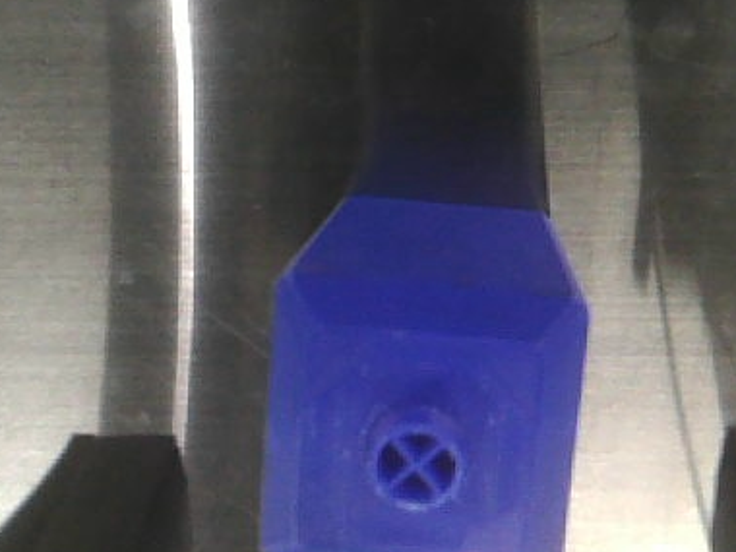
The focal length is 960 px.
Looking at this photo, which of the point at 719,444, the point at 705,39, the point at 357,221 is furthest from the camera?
the point at 719,444

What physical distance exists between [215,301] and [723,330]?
112 mm

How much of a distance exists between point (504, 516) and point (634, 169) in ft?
0.32

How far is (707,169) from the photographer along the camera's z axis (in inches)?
7.80

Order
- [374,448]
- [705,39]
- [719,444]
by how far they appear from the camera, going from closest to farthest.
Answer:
[374,448] → [705,39] → [719,444]

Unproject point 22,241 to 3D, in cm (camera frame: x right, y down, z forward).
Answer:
(-7.5, -0.8, 21.6)

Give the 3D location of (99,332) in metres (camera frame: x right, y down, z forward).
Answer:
(-0.059, 0.012, 0.220)

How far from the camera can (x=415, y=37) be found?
0.20 metres

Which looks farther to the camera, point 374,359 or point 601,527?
point 601,527

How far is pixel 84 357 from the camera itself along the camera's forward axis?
22.2 cm

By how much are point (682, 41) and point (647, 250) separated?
45 mm

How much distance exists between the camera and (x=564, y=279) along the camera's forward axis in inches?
5.37

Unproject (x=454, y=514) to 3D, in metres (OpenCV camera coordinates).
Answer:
(0.012, 0.032, 0.132)

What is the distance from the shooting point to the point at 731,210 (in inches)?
7.85

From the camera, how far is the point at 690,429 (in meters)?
0.21

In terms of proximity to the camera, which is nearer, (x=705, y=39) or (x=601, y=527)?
(x=705, y=39)

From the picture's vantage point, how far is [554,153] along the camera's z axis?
7.91 inches

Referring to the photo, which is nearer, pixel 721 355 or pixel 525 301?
pixel 525 301

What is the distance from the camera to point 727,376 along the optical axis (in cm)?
20.8

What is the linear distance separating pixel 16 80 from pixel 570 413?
14.0cm

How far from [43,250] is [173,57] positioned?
2.04 inches

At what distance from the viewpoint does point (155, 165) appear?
0.685 feet

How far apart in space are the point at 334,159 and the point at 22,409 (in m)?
0.09
